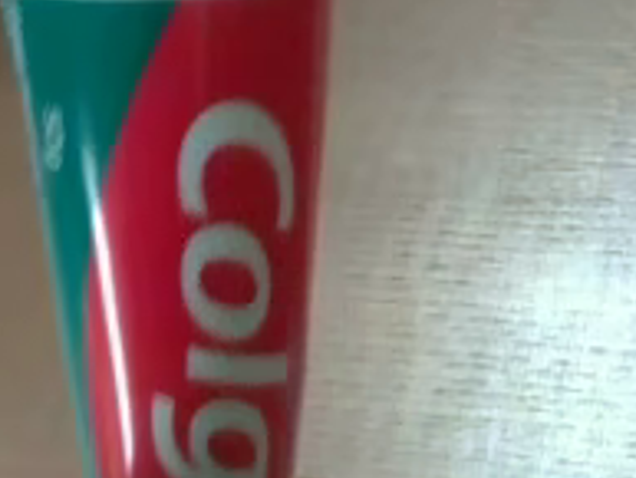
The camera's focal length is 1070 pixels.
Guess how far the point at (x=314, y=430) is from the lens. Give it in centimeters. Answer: 20.5 centimeters
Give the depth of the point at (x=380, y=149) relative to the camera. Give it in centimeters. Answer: 17.5 centimeters
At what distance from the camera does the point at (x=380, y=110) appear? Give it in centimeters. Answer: 17.1 centimeters
